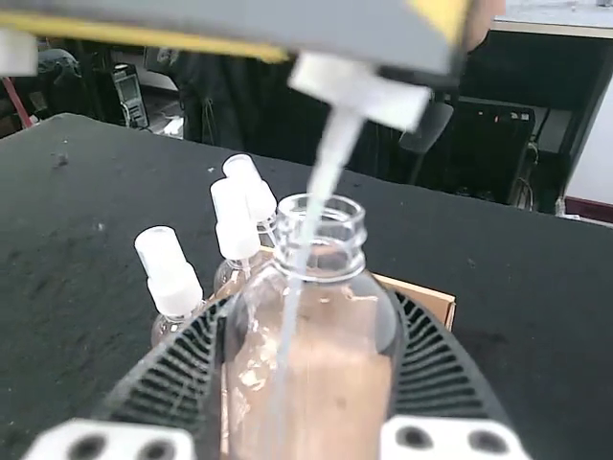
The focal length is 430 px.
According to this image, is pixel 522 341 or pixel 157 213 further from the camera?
pixel 157 213

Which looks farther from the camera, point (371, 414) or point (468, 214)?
point (468, 214)

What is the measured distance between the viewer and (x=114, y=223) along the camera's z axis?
1.349 feet

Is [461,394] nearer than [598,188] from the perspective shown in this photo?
Yes

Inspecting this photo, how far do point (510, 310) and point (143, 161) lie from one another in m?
0.402

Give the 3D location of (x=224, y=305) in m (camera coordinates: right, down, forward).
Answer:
(-0.020, 0.021, 0.113)

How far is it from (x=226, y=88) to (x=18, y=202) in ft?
1.120

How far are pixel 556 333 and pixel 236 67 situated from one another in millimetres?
554

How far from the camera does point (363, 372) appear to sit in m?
0.102

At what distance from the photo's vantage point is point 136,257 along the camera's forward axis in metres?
0.373

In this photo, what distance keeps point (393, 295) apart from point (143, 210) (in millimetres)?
362

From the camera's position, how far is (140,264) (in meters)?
0.367

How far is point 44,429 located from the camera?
0.861 feet

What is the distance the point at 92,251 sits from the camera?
380mm

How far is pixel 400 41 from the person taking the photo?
0.284ft

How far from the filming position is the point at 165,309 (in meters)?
0.206

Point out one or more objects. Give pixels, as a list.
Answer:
- cardboard box (423, 292)
- clear bottle (311, 355)

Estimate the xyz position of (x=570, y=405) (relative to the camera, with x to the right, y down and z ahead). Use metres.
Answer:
(0.165, 0.112, 0.267)
